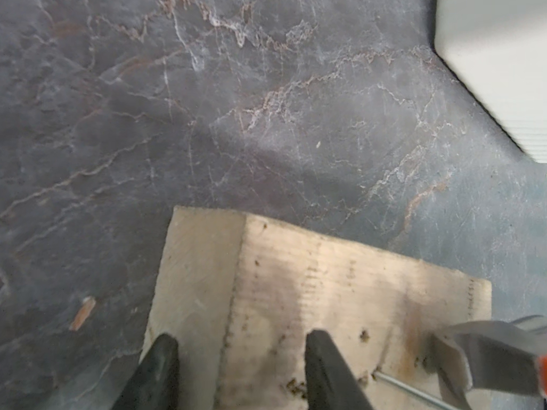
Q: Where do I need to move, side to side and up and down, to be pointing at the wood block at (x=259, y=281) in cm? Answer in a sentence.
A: Slide 0.5 cm right and 1.9 cm up.
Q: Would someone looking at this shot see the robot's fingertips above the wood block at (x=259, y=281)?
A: No.
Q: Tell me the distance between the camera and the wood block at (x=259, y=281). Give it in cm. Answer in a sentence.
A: I'd say 9.3 cm.
